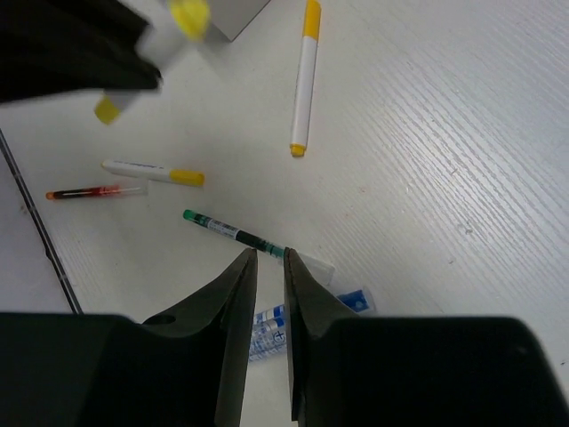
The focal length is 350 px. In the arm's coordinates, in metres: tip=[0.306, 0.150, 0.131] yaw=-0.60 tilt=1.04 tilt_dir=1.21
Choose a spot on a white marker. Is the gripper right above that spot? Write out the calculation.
White marker: pixel (305, 80)
Spot straight below the gripper: (336, 257)
Offset right in the picture ≈ -0.022 m
Offset up in the picture ≈ 0.139 m
Picture right, in the arm's axes = (cos(yaw), sin(yaw)) = (cos(-0.60), sin(-0.60)) = (0.825, -0.565)
Picture up, in the arm's axes = (-sin(yaw), cos(yaw)) = (0.565, 0.825)
Move = offset right × picture right + offset up × picture up = -0.022 × (0.825, -0.565) + 0.139 × (0.565, 0.825) = (0.060, 0.127) m
New position = tip + move = (0.306, 0.150) + (0.060, 0.127) = (0.366, 0.277) m
Distance to move = √(0.060² + 0.127²) = 0.140 m
Lined up (within 0.02 m)? 0.140 ≥ 0.02, so no
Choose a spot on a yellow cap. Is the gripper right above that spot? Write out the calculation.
Yellow cap: pixel (190, 13)
Spot straight below the gripper: (336, 257)
Offset right in the picture ≈ -0.010 m
Offset up in the picture ≈ 0.083 m
Picture right, in the arm's axes = (cos(yaw), sin(yaw)) = (cos(-0.60), sin(-0.60)) = (0.825, -0.565)
Picture up, in the arm's axes = (-sin(yaw), cos(yaw)) = (0.565, 0.825)
Move = offset right × picture right + offset up × picture up = -0.010 × (0.825, -0.565) + 0.083 × (0.565, 0.825) = (0.039, 0.074) m
New position = tip + move = (0.306, 0.150) + (0.039, 0.074) = (0.345, 0.224) m
Distance to move = √(0.039² + 0.074²) = 0.084 m
Lined up (within 0.02 m)? 0.084 ≥ 0.02, so no
